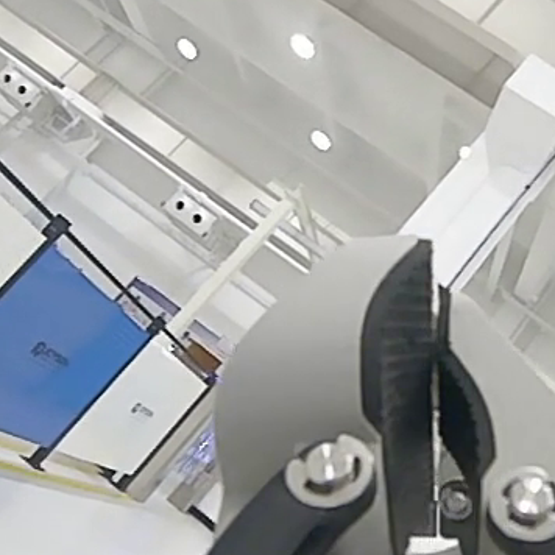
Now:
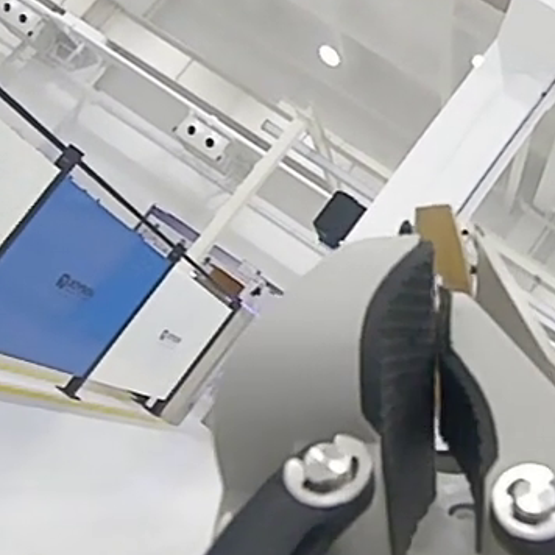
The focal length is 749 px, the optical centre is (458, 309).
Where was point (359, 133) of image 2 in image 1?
[345, 216]
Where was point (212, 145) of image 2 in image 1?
[200, 221]
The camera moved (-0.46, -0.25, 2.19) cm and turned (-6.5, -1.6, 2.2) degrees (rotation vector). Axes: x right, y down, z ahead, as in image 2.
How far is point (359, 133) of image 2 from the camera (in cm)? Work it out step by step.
Match in image 1: (345, 216)
Lens distortion: small
Corrected for the turn = (345, 216) rotated by (6.5, 1.6, -2.2) degrees = (359, 133)
Parallax in x = 359 - 359 = 0 px, too small to triangulate
Depth by eye ≈ 710.6 cm
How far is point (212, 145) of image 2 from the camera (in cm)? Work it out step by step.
Match in image 1: (200, 221)
Lens distortion: small
Corrected for the turn = (200, 221) rotated by (6.5, 1.6, -2.2) degrees = (214, 144)
Parallax in x = 214 - 212 = 2 px, too small to triangulate
Depth by eye ≈ 665.3 cm
